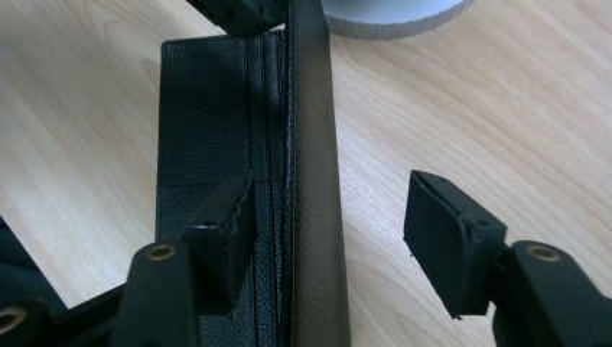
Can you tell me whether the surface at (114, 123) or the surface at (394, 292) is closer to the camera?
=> The surface at (394, 292)
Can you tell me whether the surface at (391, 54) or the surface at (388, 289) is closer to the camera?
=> The surface at (388, 289)
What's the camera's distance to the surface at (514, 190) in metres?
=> 0.179m
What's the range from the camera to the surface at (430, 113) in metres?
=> 0.190m
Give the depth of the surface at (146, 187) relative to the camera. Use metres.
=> 0.188m
